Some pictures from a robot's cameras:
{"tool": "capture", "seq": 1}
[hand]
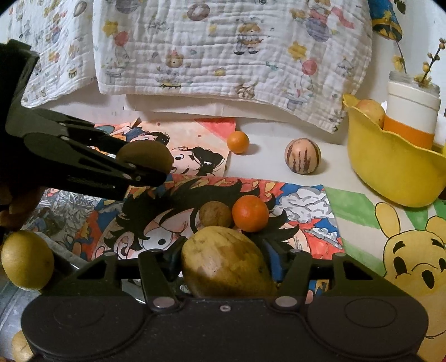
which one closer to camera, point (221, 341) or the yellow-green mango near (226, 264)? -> It looks like point (221, 341) is nearer.
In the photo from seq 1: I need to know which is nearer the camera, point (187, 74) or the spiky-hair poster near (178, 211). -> The spiky-hair poster near (178, 211) is nearer.
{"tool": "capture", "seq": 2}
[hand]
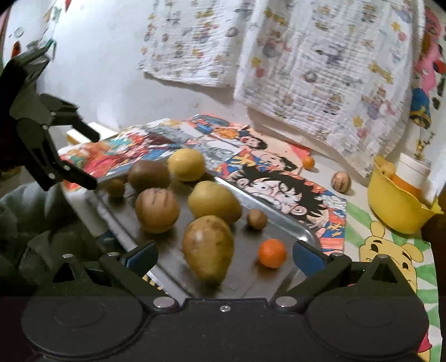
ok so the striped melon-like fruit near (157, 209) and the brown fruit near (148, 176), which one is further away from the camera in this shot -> I'd go with the brown fruit.
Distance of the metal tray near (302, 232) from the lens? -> 11.0 in.
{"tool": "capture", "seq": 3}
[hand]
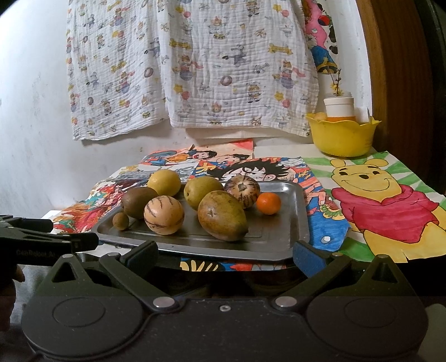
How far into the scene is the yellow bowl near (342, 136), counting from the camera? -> It's about 16.7 in away.
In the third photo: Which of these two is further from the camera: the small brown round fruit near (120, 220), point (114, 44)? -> Point (114, 44) sits farther back.
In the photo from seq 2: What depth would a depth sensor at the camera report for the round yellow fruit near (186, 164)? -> Approximately 12.6 in.
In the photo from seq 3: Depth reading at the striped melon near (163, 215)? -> Maybe 9.5 in.
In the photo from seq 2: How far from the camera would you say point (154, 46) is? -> Point (154, 46) sits about 25.9 in away.
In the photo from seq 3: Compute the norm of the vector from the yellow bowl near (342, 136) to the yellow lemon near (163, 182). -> The distance is about 15.9 in.
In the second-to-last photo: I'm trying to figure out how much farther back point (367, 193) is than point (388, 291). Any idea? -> Point (367, 193) sits 14.4 in further back.
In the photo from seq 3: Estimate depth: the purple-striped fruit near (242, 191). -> 11.5 in, roughly.
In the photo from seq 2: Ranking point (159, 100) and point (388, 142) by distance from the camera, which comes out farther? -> point (159, 100)
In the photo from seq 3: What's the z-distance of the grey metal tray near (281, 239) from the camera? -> It's 9.1 in away.
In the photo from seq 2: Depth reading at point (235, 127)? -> I'd say 24.8 in.
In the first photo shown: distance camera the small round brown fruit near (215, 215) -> Approximately 7.1 in.
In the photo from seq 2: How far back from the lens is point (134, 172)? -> About 10.8 in.
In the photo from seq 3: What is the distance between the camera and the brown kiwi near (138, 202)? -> It's 11.7 in away.
